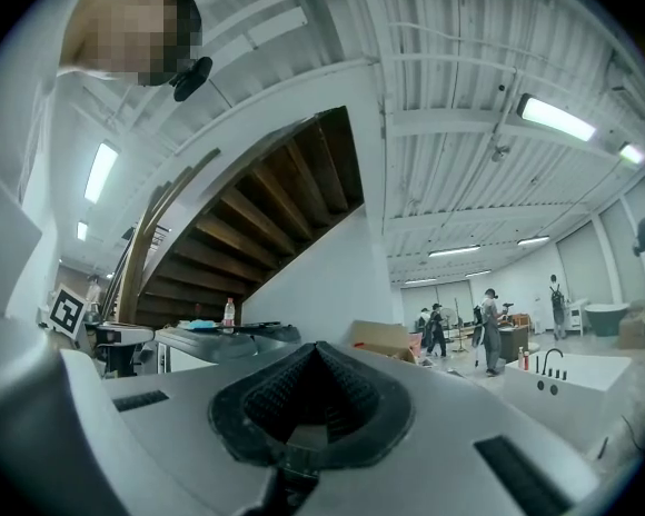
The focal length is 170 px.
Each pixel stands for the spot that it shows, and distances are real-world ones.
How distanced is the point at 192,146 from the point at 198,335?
131.1 centimetres

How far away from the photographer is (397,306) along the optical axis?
374.6 centimetres

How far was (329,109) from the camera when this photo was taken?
0.85 m

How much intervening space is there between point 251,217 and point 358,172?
44.00 inches

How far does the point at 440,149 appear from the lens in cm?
128.9

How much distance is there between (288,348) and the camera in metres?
0.10

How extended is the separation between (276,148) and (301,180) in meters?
0.38

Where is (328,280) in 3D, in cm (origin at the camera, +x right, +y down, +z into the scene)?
(7.0, 25.8, 187.6)

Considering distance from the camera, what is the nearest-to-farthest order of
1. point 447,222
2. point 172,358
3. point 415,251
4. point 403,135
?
point 172,358, point 403,135, point 447,222, point 415,251

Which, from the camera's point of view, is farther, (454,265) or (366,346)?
(454,265)

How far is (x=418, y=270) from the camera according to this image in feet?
12.51

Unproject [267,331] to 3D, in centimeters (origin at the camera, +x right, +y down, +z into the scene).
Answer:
(-45.9, 62.1, 129.3)

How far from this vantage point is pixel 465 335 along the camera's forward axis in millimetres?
3383

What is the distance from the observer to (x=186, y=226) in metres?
0.93

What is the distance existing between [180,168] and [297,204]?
3.664 feet

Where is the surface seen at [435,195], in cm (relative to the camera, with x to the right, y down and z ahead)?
(151.0, -84.1, 193.8)

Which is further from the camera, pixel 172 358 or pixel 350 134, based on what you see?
pixel 350 134

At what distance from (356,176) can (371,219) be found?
0.66 meters

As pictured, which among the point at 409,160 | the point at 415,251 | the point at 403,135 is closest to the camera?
the point at 403,135

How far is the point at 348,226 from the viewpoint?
6.618 feet

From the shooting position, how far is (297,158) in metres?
1.12

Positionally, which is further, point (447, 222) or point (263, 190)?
point (447, 222)

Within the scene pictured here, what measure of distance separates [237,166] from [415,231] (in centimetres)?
296.6
